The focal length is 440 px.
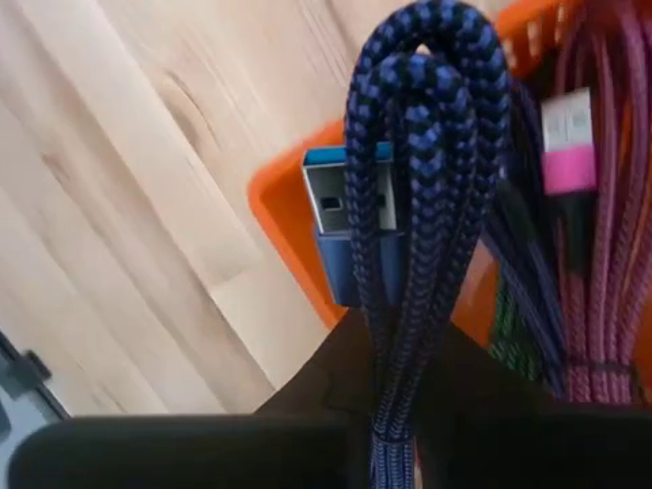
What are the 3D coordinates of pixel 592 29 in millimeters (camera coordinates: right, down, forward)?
(62, -50, 99)

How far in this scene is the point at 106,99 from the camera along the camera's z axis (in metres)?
0.22

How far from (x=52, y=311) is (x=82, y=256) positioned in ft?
0.21

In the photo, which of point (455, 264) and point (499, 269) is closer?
point (455, 264)

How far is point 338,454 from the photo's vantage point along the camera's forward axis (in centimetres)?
3.4

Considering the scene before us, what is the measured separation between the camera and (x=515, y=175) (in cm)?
11.8

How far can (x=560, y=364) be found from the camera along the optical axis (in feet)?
0.38

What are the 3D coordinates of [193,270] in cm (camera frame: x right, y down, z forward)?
(-7.3, 1.5, 24.5)

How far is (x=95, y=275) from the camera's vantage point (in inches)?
10.80

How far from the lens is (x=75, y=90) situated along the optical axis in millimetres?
227

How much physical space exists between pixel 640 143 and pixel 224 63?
0.16 m

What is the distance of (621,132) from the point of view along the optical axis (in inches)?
3.84

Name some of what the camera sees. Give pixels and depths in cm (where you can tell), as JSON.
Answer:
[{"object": "orange basket", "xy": [299, 245], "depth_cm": 13.2}, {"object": "pink-and-purple cable", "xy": [618, 204]}, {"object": "bundled blue-and-black braided USB cable", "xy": [425, 122]}]

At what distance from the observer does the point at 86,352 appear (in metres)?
0.31

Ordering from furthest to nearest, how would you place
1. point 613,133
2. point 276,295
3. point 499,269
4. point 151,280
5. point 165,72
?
point 151,280 → point 276,295 → point 165,72 → point 499,269 → point 613,133

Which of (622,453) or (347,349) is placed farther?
(347,349)

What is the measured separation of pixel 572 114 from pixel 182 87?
167 mm
